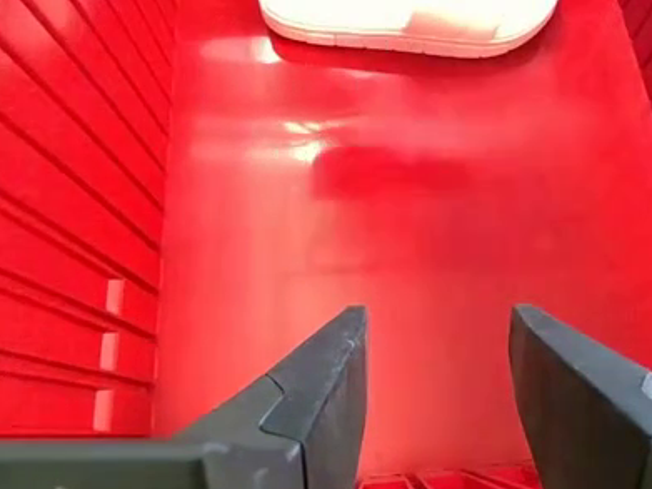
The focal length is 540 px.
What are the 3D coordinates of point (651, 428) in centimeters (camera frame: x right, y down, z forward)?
(3.6, 2.1, 5.7)

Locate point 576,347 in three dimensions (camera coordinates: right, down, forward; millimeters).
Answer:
(38, 16, 79)

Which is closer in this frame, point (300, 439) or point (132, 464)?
point (132, 464)

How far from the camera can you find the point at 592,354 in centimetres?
7.6

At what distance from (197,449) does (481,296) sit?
0.303 metres

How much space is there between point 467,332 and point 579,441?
0.250 meters

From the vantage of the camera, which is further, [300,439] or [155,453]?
[300,439]

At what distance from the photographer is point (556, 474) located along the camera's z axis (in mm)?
80

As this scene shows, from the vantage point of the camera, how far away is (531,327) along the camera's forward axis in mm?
89

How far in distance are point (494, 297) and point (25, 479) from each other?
1.013ft

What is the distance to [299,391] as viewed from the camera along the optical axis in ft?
0.230

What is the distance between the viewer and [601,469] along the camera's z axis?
0.216 feet

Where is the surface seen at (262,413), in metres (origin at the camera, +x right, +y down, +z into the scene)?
(-0.007, 0.020, 0.065)

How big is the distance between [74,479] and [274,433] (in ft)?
0.084

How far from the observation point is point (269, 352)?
321 mm

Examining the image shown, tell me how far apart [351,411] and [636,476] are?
0.039 m

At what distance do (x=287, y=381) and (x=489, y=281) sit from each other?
273 millimetres

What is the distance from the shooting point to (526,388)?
92 millimetres

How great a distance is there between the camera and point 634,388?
0.216 ft

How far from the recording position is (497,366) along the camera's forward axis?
1.014ft
